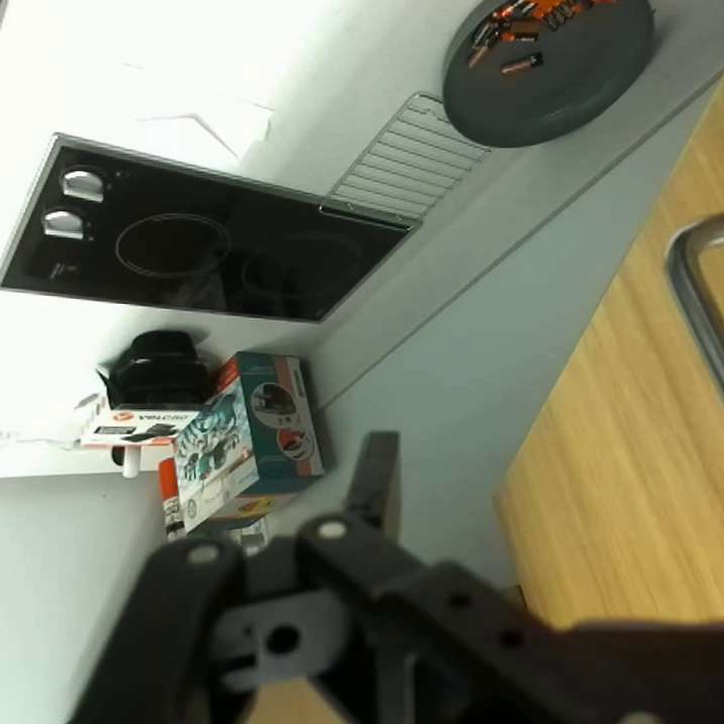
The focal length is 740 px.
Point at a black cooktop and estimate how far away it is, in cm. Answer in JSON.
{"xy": [150, 232], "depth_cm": 96.6}
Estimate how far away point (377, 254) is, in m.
1.167
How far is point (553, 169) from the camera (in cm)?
101.2
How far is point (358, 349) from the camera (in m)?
1.309
